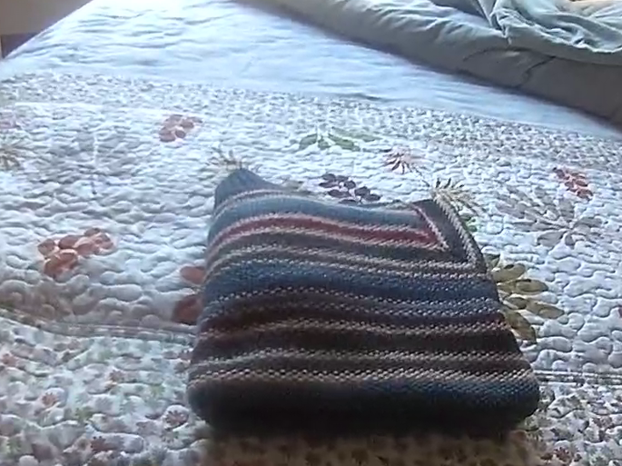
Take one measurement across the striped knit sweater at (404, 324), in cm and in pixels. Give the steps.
Real size ≈ 24.4 cm
Edge pixels: (202, 295), (515, 340)
Size in the image = sqrt((515 - 202)^2 + (340 - 295)^2) = 316 px
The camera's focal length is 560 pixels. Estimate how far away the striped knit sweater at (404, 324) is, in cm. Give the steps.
Distance = focal length * real size / size in the image = 560 * 24.4 / 316 = 43.2 cm
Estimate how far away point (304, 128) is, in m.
0.812
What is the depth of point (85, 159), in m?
0.619
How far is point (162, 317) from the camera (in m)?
0.450
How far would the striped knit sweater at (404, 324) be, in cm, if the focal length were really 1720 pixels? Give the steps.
Distance = focal length * real size / size in the image = 1720 * 24.4 / 316 = 132.8 cm
